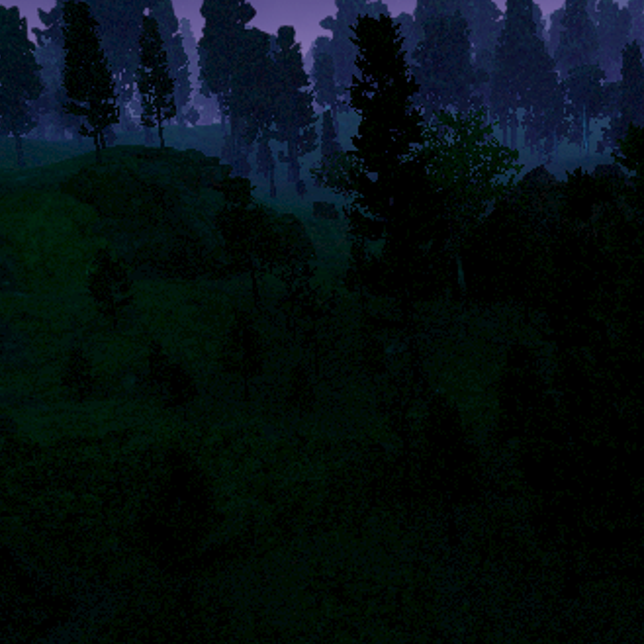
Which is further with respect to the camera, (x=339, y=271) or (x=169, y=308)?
(x=339, y=271)

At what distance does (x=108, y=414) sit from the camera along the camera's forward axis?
4105cm

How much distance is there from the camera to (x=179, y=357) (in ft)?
161

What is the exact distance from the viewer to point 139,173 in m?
66.0

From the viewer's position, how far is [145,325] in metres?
52.1

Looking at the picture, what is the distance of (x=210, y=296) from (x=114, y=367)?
1255 cm

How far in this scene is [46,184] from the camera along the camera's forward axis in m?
64.2

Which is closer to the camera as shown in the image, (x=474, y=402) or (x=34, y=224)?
(x=474, y=402)

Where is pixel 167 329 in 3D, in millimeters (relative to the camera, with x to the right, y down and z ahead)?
(-11602, 246, 51825)

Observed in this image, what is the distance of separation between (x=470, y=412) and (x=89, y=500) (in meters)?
21.5

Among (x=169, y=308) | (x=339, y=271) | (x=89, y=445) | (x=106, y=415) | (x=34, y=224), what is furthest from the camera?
(x=339, y=271)

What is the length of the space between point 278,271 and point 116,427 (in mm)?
31764

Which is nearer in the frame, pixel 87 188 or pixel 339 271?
pixel 87 188

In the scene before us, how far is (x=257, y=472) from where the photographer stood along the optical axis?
34262 millimetres

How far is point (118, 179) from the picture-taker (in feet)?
203

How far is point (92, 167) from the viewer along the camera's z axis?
6208cm

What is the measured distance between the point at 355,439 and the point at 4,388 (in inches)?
856

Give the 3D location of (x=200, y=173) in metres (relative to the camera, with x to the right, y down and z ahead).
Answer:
(-14.45, -18.45, 78.03)

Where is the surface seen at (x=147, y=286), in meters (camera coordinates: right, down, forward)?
(-14.85, -3.48, 58.35)

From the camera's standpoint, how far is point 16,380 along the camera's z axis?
44.5 meters

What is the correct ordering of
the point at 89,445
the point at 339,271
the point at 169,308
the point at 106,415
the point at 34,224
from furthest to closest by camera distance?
the point at 339,271 > the point at 34,224 > the point at 169,308 > the point at 106,415 > the point at 89,445

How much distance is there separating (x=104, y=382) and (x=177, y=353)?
5459 millimetres

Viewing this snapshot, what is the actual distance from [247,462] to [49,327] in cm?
2241
